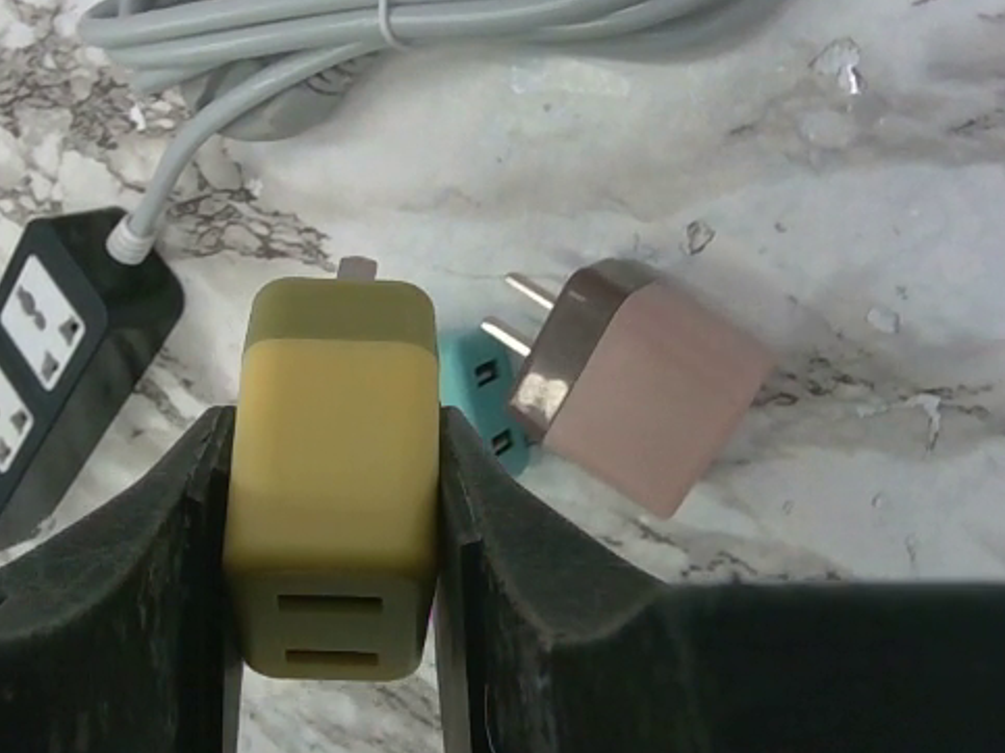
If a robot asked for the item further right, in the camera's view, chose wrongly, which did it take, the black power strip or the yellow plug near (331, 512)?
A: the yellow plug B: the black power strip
B

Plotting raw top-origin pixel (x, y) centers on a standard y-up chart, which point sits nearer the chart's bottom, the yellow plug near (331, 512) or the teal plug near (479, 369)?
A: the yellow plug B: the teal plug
B

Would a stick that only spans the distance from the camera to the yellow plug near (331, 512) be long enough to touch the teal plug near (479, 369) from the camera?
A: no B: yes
A

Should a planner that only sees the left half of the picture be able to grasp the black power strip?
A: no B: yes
B

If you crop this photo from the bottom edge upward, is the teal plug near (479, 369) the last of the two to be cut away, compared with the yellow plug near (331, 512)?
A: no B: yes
B

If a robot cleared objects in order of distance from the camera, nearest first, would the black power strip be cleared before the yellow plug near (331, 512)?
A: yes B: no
B

